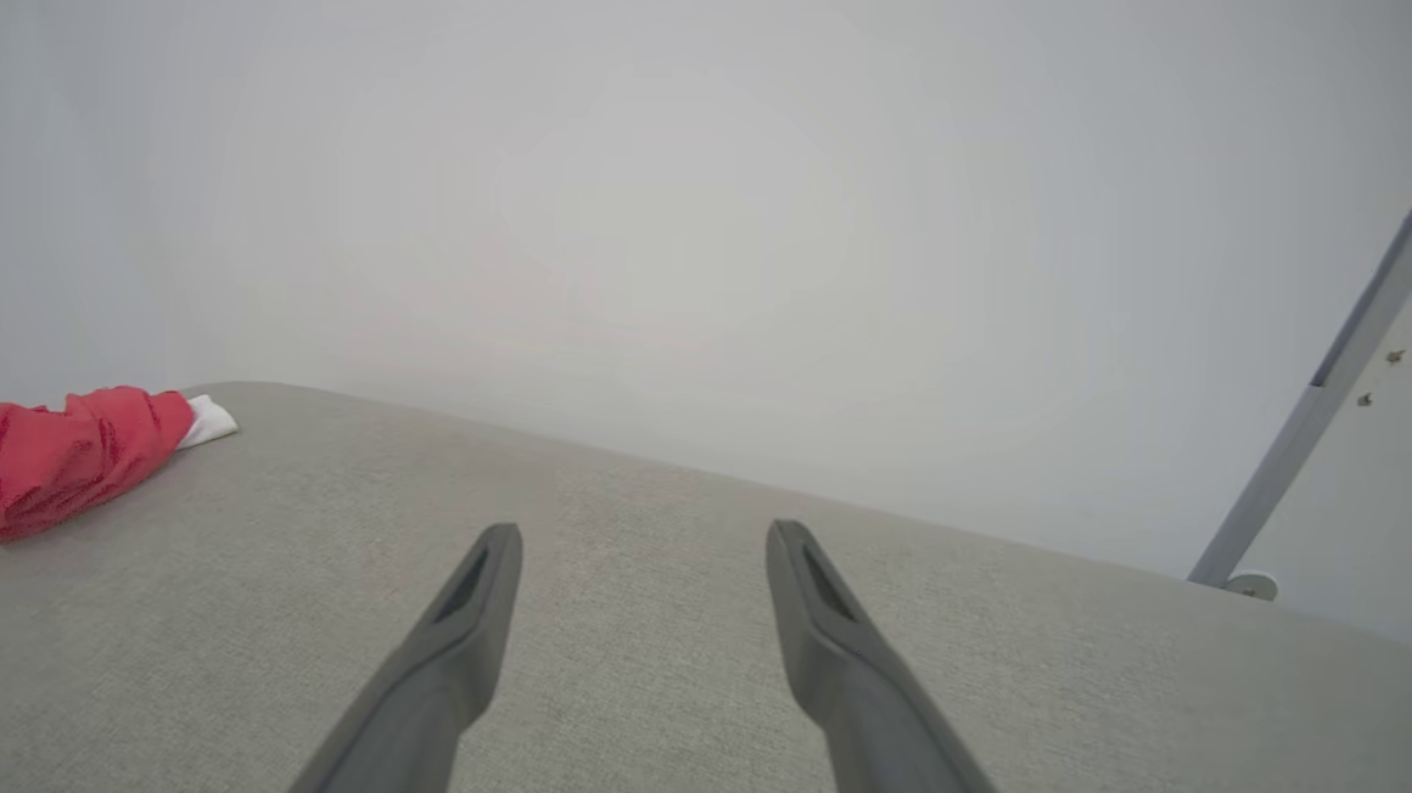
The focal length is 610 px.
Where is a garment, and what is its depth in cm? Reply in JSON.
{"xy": [12, 468], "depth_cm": 35.1}
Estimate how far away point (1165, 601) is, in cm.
36.7
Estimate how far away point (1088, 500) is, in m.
0.522
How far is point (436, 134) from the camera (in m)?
0.576
